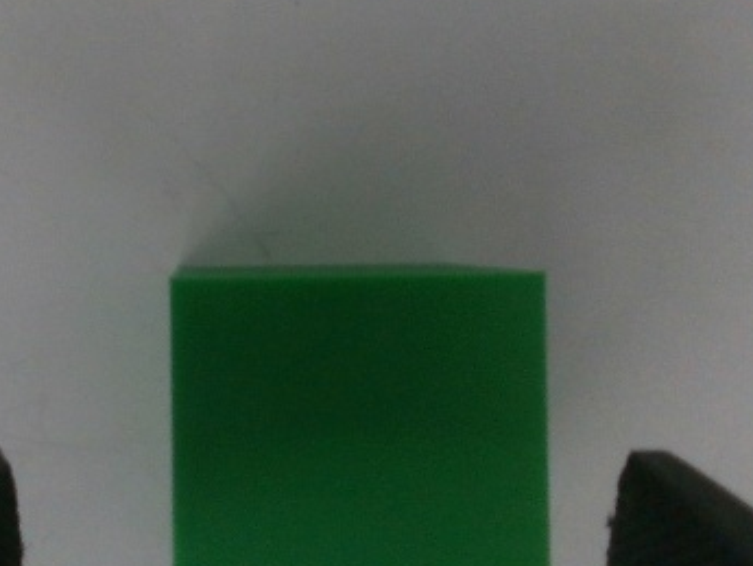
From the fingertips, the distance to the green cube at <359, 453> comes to 0.012 m.
